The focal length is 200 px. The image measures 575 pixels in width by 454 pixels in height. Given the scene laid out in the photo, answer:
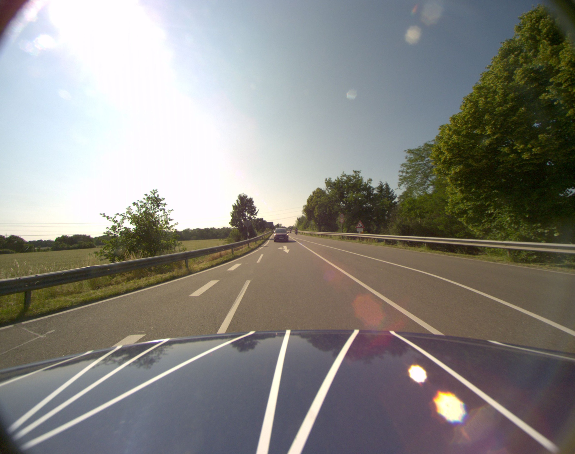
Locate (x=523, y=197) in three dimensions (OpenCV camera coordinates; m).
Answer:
(10.35, -1.40, 8.89)

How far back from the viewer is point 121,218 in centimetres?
1001

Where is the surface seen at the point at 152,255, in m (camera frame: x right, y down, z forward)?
(-7.21, 1.41, 10.73)

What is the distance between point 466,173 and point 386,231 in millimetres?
25875

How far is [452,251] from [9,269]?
1975 inches

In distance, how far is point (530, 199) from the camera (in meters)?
8.85

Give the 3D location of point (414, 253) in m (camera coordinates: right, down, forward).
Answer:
(7.14, 1.39, 11.49)

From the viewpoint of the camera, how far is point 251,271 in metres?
7.92

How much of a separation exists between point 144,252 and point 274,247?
939 centimetres

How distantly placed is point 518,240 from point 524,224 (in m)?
0.89

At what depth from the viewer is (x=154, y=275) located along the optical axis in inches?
342

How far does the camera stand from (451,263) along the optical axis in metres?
8.26

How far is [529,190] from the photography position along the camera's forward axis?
30.1 feet

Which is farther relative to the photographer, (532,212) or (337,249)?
(337,249)

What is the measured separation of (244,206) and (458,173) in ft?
87.8

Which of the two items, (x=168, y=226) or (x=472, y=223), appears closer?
(x=168, y=226)

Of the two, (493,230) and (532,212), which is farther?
(493,230)

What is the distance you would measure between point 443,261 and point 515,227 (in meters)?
4.02

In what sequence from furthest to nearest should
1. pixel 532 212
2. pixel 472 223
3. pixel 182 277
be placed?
1. pixel 472 223
2. pixel 532 212
3. pixel 182 277

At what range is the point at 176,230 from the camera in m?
13.2

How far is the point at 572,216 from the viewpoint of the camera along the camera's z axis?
26.3 ft

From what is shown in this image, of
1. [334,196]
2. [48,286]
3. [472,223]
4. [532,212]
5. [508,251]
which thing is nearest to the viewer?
[48,286]

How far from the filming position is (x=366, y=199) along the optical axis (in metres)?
26.1
